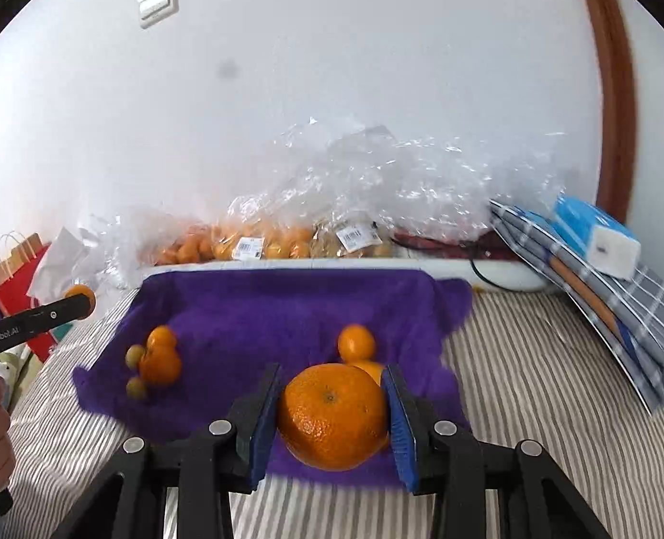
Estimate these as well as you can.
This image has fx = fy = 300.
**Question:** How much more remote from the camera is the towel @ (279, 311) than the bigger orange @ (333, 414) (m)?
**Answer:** 0.231 meters.

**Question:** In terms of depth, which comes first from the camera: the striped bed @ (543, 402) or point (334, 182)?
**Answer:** The striped bed @ (543, 402).

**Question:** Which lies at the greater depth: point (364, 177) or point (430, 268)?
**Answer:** Point (364, 177).

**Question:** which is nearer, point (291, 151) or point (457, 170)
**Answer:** Point (457, 170).

